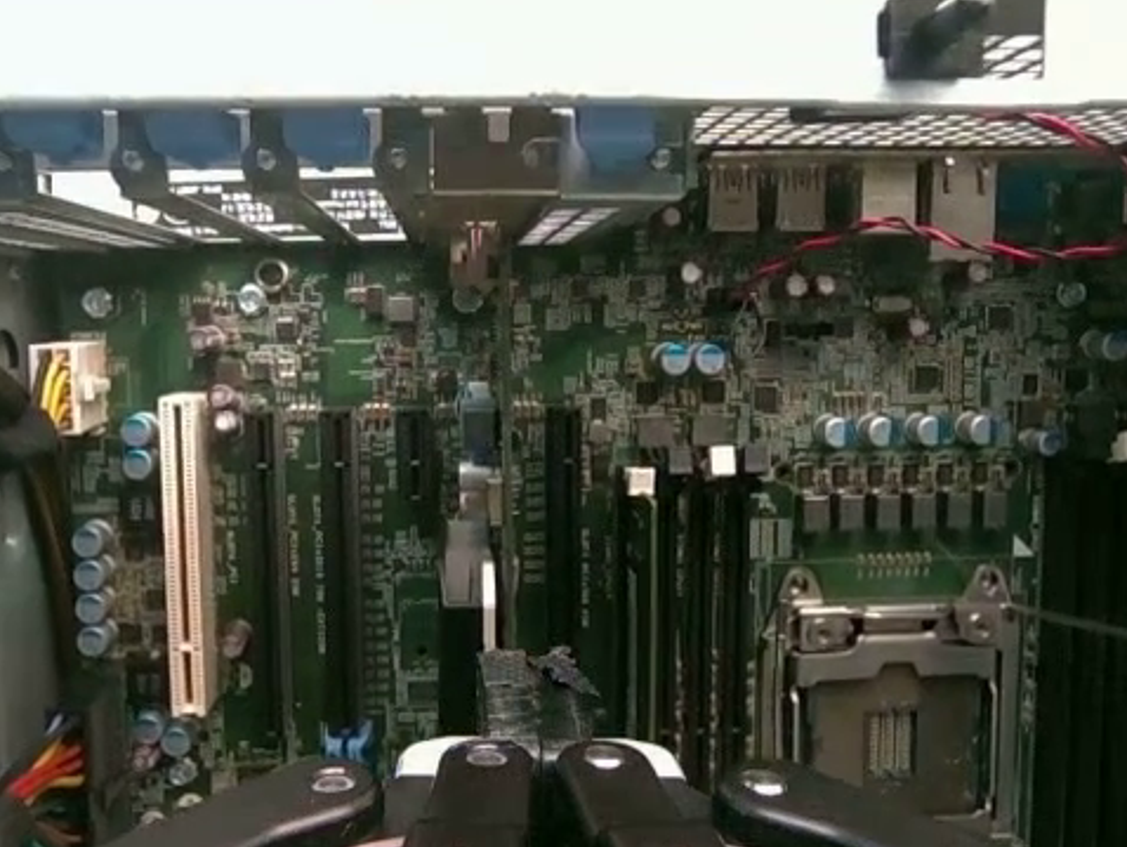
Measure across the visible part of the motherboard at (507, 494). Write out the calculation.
Actual size: about 27.2 cm
Endpoints: (74, 491), (1039, 499)
Size in the image = sqrt((1039 - 74)^2 + (499 - 491)^2) = 965 px
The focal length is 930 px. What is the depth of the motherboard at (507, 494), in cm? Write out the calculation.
Distance from the camera = focal length * actual size / size in the image = 930 * 27.2 / 965 = 26.2 cm
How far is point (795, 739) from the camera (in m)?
0.264
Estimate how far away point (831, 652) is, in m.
0.261
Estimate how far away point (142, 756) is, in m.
0.251
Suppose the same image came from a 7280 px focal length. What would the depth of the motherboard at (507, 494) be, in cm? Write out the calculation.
Distance from the camera = focal length * actual size / size in the image = 7280 * 27.2 / 965 = 205.2 cm
